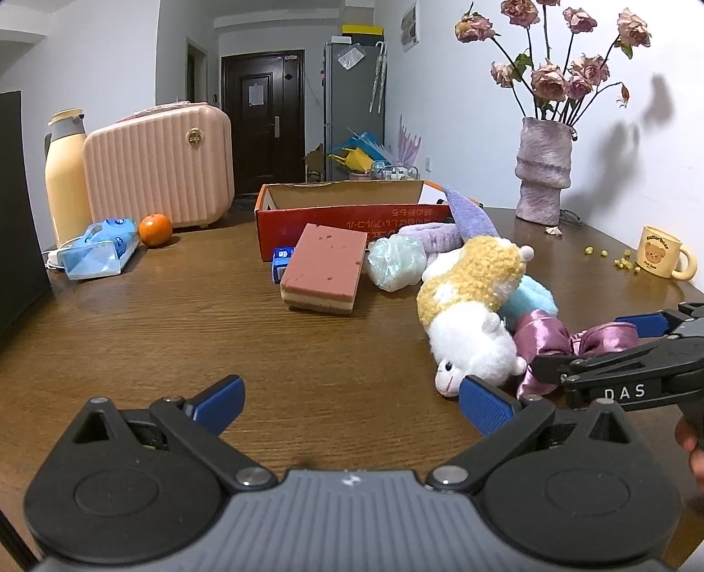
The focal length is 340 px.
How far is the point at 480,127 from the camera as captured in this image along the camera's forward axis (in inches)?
50.61

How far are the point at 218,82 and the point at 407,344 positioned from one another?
4.984 meters

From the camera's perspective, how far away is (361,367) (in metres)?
0.257

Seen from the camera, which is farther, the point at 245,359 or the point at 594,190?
the point at 594,190

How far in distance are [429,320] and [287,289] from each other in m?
0.132

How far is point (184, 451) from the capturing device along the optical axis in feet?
0.222

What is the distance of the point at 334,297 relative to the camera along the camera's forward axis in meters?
0.308

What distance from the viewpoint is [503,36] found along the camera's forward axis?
0.949 meters

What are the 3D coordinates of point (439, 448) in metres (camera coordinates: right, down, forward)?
(0.054, 0.099, 0.185)

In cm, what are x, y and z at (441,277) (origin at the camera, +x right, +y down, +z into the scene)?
(7.2, -0.7, 26.7)

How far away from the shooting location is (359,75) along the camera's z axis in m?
2.675

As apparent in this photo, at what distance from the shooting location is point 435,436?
0.194m

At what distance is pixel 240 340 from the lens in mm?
284

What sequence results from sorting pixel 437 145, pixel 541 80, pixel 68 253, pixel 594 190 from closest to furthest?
pixel 68 253 < pixel 541 80 < pixel 594 190 < pixel 437 145

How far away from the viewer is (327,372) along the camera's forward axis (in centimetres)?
25.1

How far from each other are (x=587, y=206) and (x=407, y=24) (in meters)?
2.003

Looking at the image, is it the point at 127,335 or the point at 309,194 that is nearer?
the point at 127,335

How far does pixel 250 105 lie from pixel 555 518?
16.605 feet

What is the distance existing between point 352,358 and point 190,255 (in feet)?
1.118

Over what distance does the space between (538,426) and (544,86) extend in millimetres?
605

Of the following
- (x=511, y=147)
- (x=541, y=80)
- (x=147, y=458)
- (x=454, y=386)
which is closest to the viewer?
(x=147, y=458)

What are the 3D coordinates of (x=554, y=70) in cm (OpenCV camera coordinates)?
(35.1, -38.1, 41.9)

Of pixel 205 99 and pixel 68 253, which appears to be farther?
pixel 205 99
